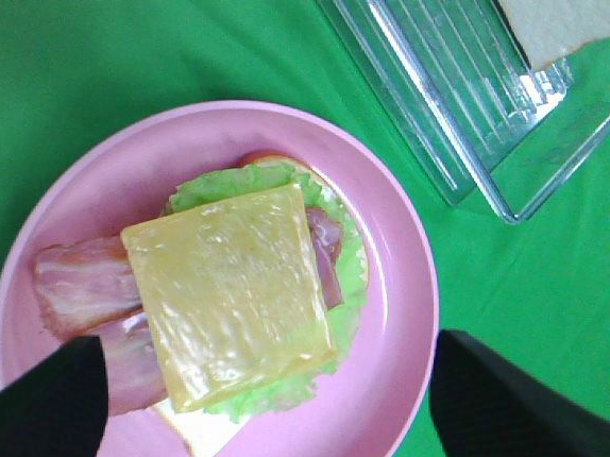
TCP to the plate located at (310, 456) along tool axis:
0.115 m
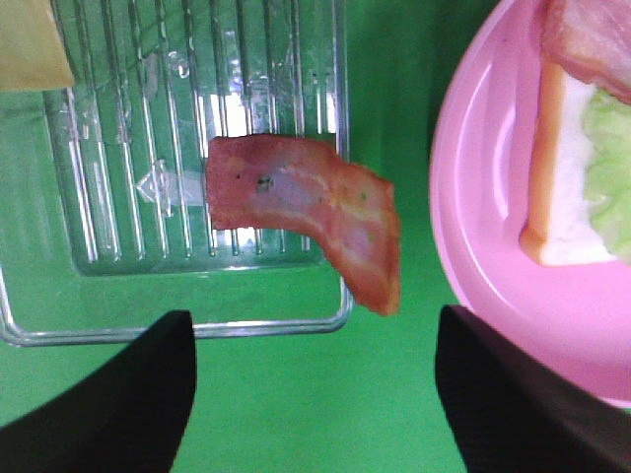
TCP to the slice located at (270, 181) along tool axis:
0.105 m
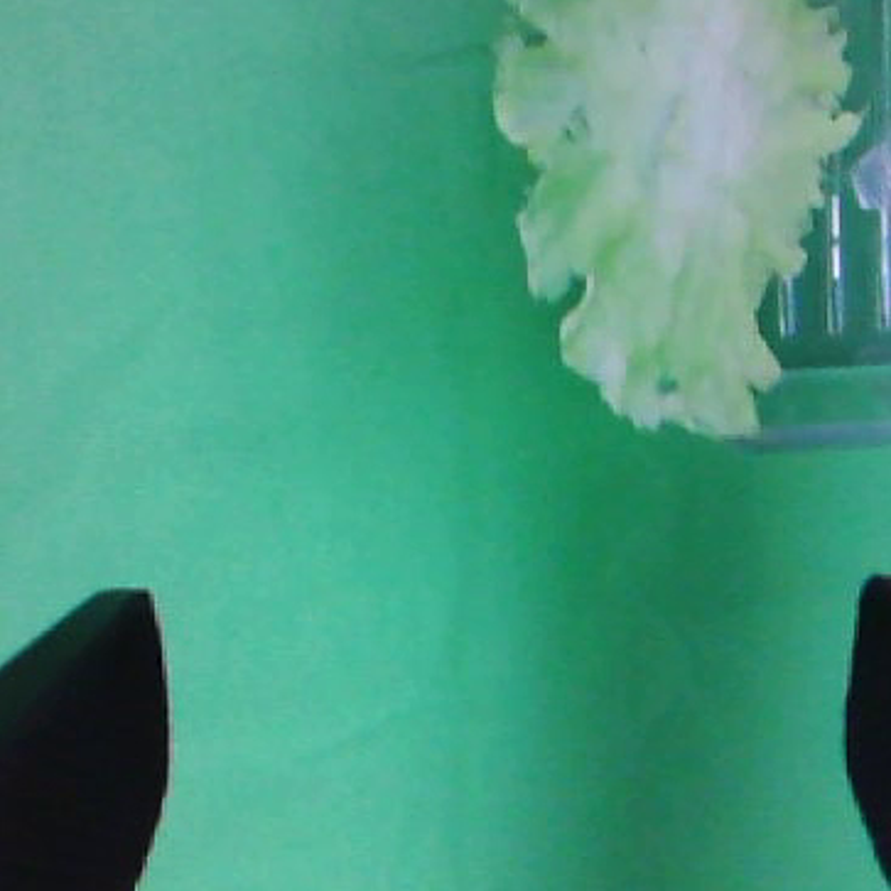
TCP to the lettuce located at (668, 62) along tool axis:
0.101 m
